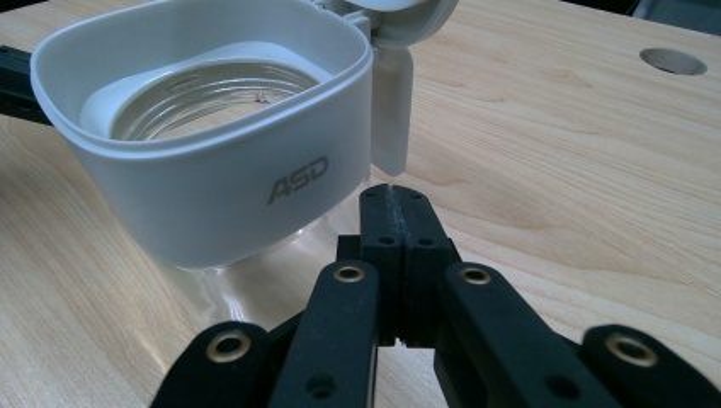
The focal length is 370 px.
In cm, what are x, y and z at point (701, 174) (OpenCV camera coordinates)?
(20.8, -1.8, 22.4)

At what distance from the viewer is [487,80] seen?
0.961 ft

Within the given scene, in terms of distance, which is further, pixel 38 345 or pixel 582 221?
pixel 582 221

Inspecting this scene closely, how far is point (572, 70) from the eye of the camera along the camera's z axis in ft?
1.00

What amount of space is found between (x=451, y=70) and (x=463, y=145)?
0.10m

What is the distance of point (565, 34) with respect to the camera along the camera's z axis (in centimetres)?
35.1

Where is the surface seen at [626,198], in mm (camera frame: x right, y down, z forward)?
(152, -3, 209)

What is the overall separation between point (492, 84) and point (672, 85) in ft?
0.47

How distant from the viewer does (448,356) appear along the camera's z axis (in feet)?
0.24

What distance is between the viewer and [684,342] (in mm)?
154

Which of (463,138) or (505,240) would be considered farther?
(463,138)

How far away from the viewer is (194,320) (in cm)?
15.7

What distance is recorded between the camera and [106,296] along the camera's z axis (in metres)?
0.16

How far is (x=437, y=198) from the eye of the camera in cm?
20.7

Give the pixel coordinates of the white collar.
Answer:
[221,162]

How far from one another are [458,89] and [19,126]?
0.31 meters

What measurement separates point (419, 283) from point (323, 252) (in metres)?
0.11

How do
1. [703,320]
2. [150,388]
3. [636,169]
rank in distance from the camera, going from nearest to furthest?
1. [150,388]
2. [703,320]
3. [636,169]
